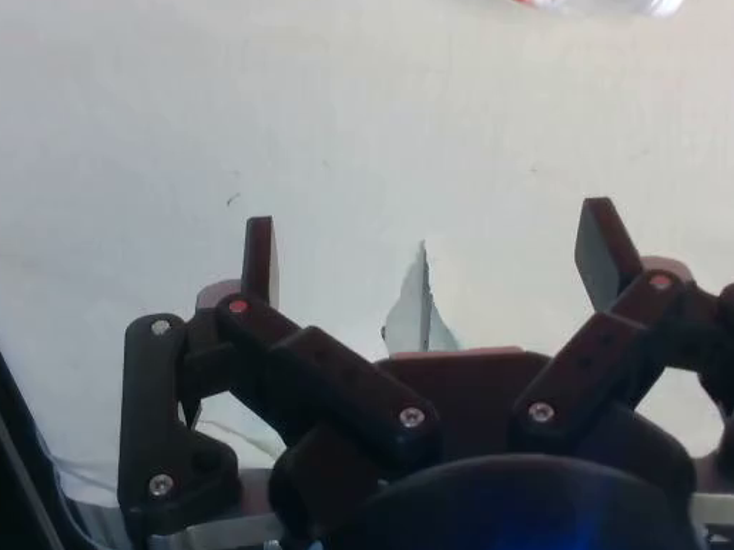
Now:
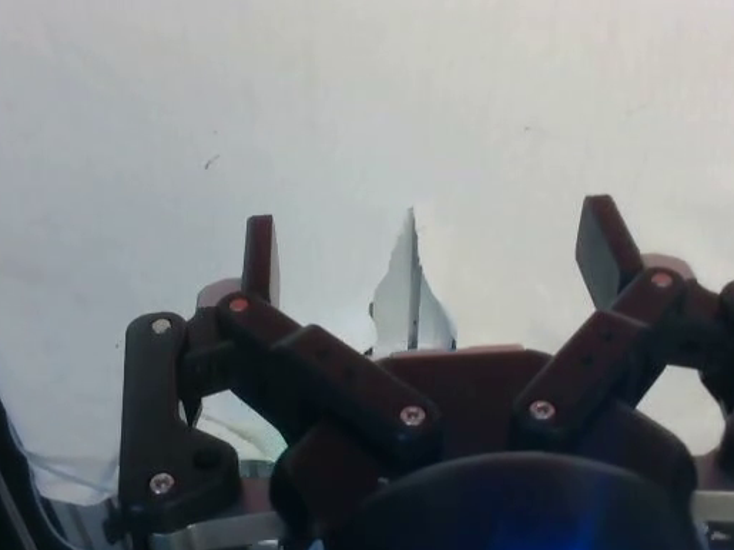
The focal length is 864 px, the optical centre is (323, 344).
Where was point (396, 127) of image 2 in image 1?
[409, 167]
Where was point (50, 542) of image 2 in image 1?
[74, 538]
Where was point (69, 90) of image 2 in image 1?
[98, 133]
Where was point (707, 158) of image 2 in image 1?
[708, 197]
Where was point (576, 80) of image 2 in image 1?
[582, 126]
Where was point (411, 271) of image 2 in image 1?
[422, 298]
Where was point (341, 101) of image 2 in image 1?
[356, 144]
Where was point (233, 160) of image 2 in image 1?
[252, 196]
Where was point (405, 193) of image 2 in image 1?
[417, 226]
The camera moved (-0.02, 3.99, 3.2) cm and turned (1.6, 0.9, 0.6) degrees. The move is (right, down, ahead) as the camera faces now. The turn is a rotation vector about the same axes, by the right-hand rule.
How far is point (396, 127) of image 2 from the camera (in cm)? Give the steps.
Match in image 1: (409, 167)
Lens distortion: small
Without the rotation = (409, 167) rotated by (-1.6, -0.9, -0.6) degrees = (393, 191)
Disparity in y = 191 - 127 = 64 px
Pixels from centre = 191 - 344 = -153 px
Depth = (focal length * move down - pixels from centre * move ahead) / disparity = (864 * 3.99 - (-153) * 3.2) / 64 = (3447.36 - (-489.6)) / 64 = 3936.96 / 64 = 61.5 cm
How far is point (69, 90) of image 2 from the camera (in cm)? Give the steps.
Match in image 1: (98, 133)
Lens distortion: small
Without the rotation = (98, 133) rotated by (-1.6, -0.9, -0.6) degrees = (83, 160)
Disparity in y = 160 - 90 = 70 px
Pixels from centre = 160 - 344 = -184 px
Depth = (focal length * move down - pixels from centre * move ahead) / disparity = (864 * 3.99 - (-184) * 3.2) / 70 = (3447.36 - (-588.8)) / 70 = 4036.16 / 70 = 57.7 cm
